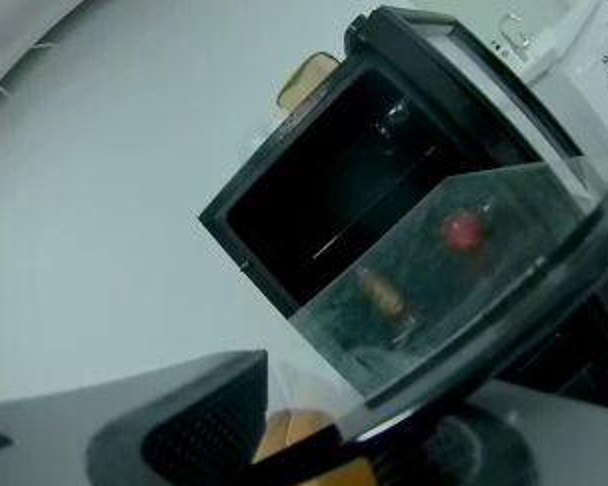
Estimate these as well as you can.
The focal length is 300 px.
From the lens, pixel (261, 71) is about 46.4 inches away.
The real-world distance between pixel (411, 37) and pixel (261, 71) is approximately 42.7 inches.
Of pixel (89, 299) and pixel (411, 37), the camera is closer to pixel (411, 37).
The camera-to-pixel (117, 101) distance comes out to 46.1 inches.
